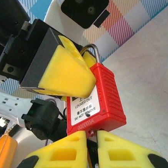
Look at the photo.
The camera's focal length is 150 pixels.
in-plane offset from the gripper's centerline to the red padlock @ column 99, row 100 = 0 centimetres to the right, then 2 centimetres up
